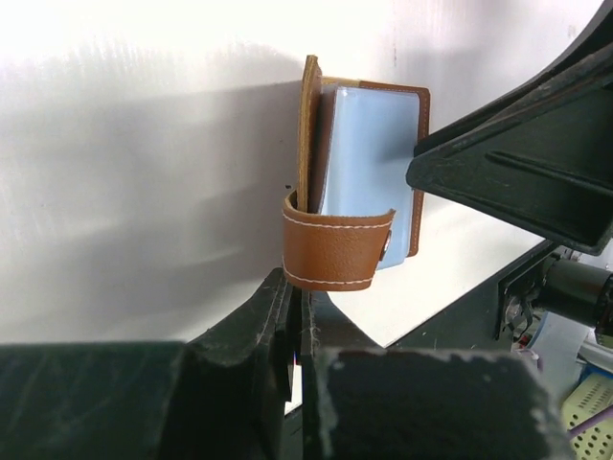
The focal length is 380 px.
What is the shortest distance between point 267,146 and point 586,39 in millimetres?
156

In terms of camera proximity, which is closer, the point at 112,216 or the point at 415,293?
the point at 112,216

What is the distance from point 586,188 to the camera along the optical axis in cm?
14.2

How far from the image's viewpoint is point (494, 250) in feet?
1.121

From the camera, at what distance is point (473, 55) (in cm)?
24.3

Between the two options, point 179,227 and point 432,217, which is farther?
point 432,217

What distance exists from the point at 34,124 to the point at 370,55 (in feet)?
0.493

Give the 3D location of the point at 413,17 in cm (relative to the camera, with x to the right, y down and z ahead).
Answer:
(5.9, -11.7, 20.2)

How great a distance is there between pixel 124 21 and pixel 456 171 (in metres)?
0.139

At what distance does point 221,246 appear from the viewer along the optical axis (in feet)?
0.551

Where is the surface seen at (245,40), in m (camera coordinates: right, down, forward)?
(-0.024, -0.077, 0.151)

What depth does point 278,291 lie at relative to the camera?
113 millimetres

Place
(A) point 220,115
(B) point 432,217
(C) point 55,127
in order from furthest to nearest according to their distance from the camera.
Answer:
(B) point 432,217
(A) point 220,115
(C) point 55,127

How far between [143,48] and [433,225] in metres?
0.212

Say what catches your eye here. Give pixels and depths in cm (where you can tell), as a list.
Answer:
- floppy brown leather card holder (335, 251): 10.5 cm
- wallet (311, 145)

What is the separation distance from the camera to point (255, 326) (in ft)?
0.286

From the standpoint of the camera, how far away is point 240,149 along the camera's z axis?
0.530ft

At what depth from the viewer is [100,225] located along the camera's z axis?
0.136 m
